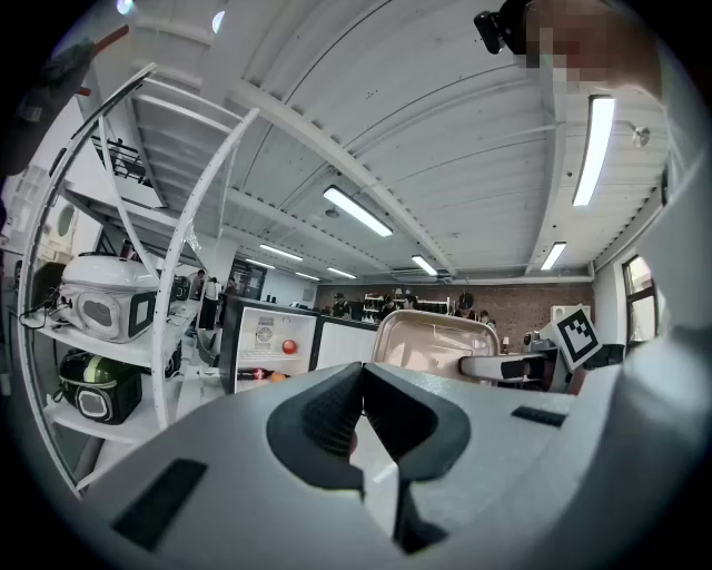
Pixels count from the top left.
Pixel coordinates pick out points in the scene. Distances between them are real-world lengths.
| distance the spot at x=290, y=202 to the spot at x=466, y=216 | 2.9 m |
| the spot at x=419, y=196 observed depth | 2.1 m |
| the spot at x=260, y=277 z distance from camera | 4.7 m |
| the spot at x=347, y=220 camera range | 3.1 m |
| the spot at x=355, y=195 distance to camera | 2.3 m |
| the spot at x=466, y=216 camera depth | 2.2 m |
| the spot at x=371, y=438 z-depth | 0.5 m |
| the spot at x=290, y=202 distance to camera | 2.7 m |
